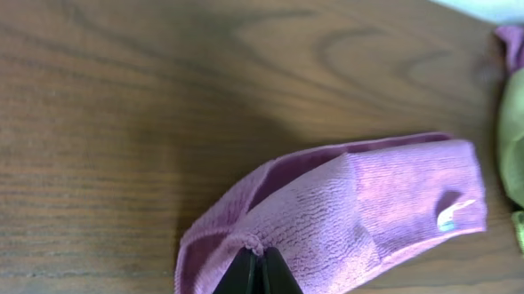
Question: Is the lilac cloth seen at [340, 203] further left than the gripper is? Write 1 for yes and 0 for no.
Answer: 0

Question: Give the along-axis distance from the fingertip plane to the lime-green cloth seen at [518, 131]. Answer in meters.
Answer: Still 0.265 meters.

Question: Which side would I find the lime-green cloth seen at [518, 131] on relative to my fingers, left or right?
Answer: Right!

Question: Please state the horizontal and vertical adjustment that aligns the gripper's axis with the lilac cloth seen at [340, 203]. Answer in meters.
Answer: Aligning the claw with the lilac cloth seen at [340, 203] in the gripper's own frame takes 0.051 meters to the right and 0.028 meters down.

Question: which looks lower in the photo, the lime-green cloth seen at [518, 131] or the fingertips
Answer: In the photo, the fingertips appear lower than the lime-green cloth seen at [518, 131].

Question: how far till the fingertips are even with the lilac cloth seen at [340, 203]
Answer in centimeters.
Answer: 7.5 centimeters more.

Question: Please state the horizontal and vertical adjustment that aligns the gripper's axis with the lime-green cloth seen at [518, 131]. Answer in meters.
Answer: It's 0.325 meters to the right and 0.052 meters down.

